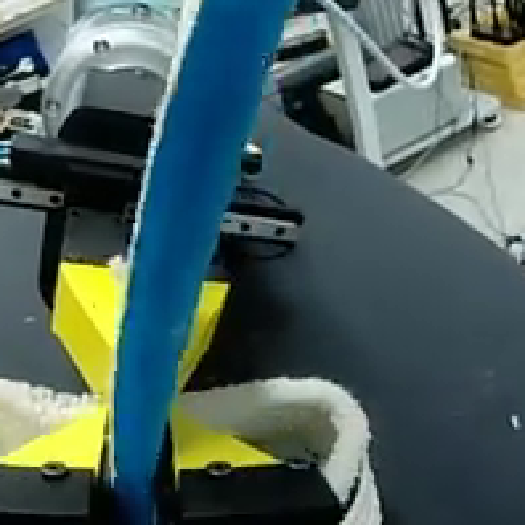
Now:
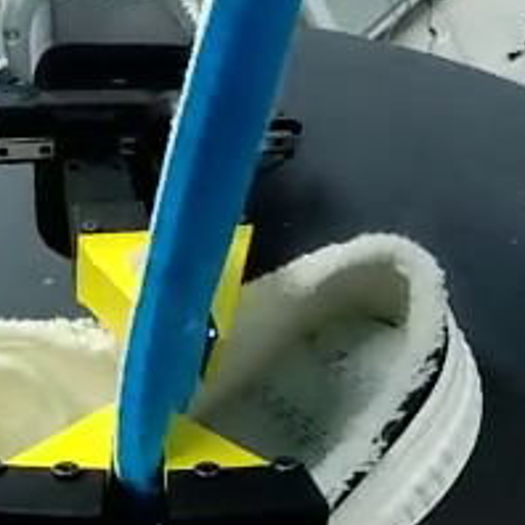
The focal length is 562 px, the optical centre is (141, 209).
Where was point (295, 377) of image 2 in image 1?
hidden
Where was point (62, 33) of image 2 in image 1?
[95, 100]
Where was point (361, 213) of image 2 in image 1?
[322, 345]
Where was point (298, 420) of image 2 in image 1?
hidden
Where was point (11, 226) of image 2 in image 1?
[7, 253]
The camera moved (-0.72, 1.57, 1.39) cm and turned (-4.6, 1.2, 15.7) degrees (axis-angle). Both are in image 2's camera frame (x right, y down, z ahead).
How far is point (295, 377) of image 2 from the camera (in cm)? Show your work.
In image 1: hidden, so can't triangulate
Depth by eye ≈ 18.4 cm
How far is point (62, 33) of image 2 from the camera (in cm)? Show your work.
In image 1: (95, 100)
Lens distortion: too large to triangulate
Depth by eye ≈ 20.4 cm
